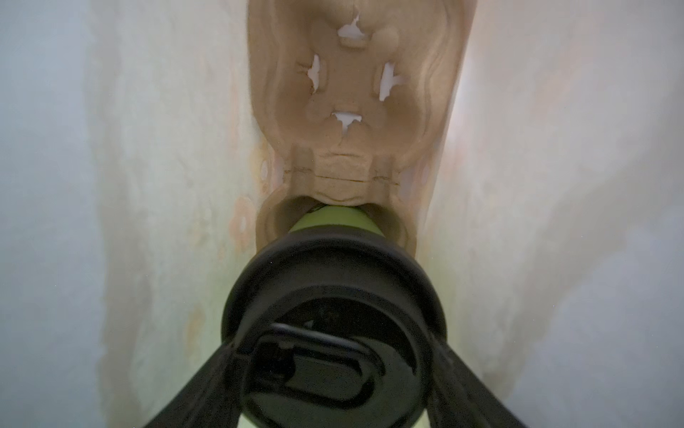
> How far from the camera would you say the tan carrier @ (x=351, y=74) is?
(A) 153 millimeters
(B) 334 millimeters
A
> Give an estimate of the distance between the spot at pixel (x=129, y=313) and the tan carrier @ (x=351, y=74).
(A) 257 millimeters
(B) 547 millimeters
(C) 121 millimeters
A
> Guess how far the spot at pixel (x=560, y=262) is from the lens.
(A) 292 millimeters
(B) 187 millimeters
B
